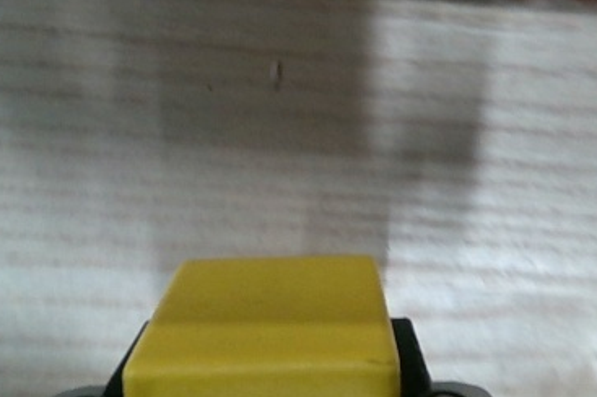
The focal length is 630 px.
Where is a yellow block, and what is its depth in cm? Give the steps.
Location: (262, 368)
Edges: (124, 382), (399, 382)
Size in the image = 399 - 124 = 275 px
Actual size: about 4.9 cm
Distance from the camera = focal length * actual size / size in the image = 630 * 4.9 / 275 = 11.2 cm
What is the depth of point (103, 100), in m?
0.171
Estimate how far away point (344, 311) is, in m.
0.132
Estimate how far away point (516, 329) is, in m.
0.176
